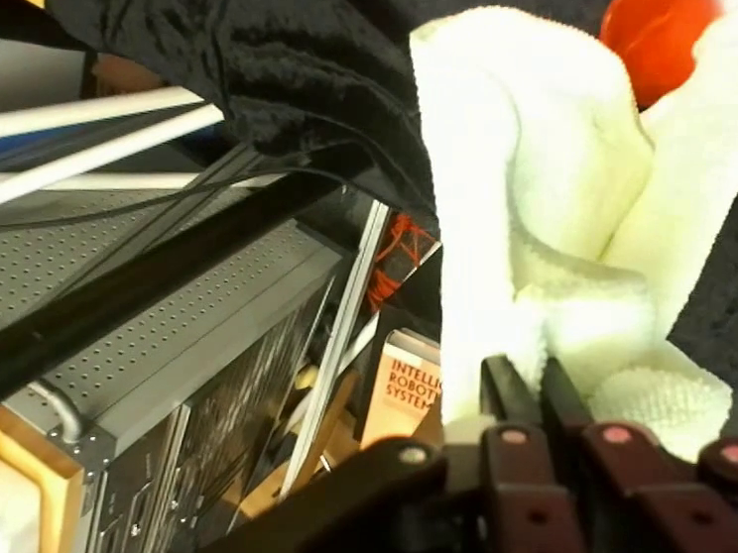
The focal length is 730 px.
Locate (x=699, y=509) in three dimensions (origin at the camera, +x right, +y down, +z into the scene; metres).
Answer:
(0.045, 0.032, 0.096)

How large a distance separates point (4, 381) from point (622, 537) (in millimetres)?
299

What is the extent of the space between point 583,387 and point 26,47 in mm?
1634

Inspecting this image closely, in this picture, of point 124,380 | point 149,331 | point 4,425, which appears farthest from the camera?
point 149,331

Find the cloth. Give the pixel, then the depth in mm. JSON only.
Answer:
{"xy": [568, 144], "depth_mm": 178}

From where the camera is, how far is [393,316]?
1.197m

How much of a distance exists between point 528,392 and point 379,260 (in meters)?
1.607

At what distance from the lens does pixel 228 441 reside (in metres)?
1.632

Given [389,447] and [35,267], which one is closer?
[389,447]

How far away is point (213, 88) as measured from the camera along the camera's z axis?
68.9 cm

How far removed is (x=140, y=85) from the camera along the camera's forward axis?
5.755 ft

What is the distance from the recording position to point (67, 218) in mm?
1326

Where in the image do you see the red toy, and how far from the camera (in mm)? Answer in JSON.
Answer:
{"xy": [658, 31], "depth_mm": 430}

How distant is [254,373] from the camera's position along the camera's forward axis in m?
1.493

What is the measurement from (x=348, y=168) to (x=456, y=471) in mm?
466

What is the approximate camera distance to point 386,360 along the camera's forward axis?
1188mm

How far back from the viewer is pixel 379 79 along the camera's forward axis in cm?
59.7

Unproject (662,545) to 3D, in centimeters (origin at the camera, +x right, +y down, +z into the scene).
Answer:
(3.9, 3.6, 9.4)

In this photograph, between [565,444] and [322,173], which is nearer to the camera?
[565,444]
